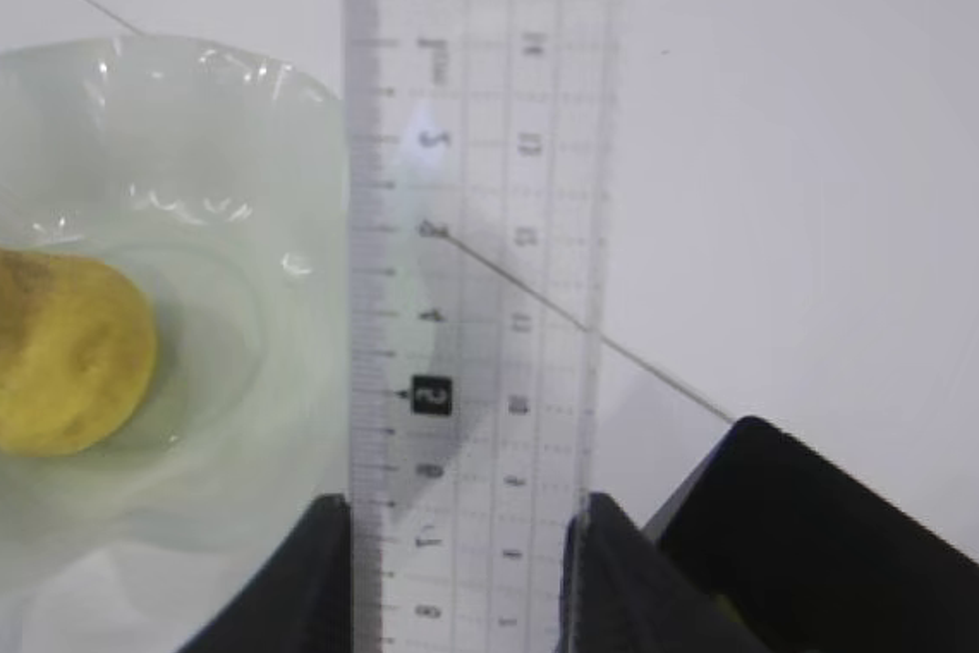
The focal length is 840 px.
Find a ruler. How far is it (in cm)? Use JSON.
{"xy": [480, 61], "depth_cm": 9.7}
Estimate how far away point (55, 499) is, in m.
0.29
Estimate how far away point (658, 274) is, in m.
0.37
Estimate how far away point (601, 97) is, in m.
0.10
